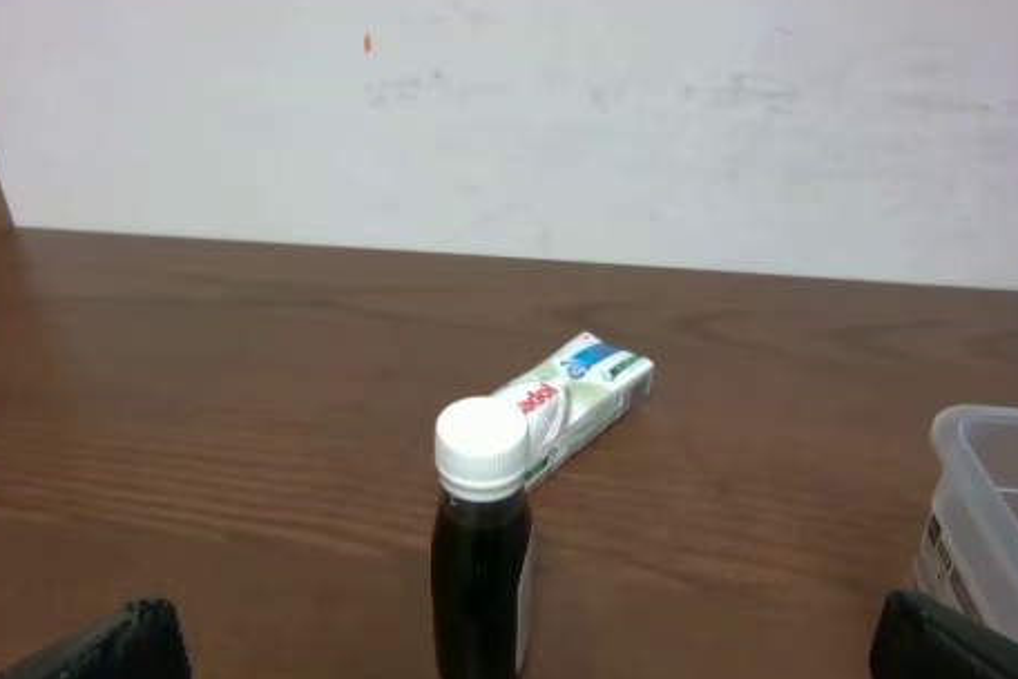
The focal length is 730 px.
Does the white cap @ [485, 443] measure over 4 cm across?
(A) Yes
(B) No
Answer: (B) No
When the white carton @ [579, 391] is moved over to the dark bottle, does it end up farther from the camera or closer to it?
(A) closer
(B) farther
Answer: (A) closer
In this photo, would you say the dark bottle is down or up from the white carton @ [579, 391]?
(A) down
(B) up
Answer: (A) down
